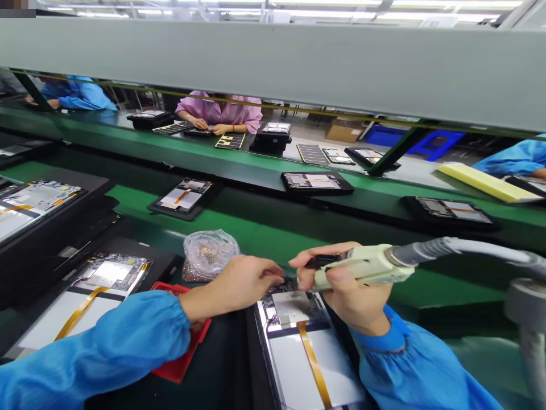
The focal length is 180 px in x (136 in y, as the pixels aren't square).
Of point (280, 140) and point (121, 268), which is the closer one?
point (121, 268)

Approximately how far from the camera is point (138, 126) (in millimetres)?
952

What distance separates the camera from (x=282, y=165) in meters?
0.85

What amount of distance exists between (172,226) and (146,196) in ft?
0.78

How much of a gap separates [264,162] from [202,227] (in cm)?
52.1

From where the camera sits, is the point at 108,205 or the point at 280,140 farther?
the point at 280,140

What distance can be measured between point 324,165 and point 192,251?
2.541ft

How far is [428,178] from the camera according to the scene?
3.332ft

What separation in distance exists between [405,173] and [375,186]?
1.062 ft

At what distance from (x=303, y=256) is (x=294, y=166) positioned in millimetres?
701

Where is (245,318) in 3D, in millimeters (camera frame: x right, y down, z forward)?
(-45, 237, 284)

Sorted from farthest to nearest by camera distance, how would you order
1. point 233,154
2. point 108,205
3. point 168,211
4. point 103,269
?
point 233,154 > point 168,211 > point 108,205 > point 103,269

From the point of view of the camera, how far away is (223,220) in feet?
1.72

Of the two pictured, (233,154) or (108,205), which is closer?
(108,205)

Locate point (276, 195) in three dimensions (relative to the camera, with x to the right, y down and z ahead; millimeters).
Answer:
(10, -46, 677)

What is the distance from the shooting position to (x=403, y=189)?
0.84 metres

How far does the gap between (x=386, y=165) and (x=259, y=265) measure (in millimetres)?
816

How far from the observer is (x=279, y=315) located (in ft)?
0.96

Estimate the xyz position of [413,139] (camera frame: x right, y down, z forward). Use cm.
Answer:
(50.5, -32.0, 77.8)

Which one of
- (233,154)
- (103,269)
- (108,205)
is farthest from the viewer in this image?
(233,154)

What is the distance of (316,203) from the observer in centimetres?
67.7

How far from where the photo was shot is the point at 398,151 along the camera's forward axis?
0.80m

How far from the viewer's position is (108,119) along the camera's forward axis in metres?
1.16
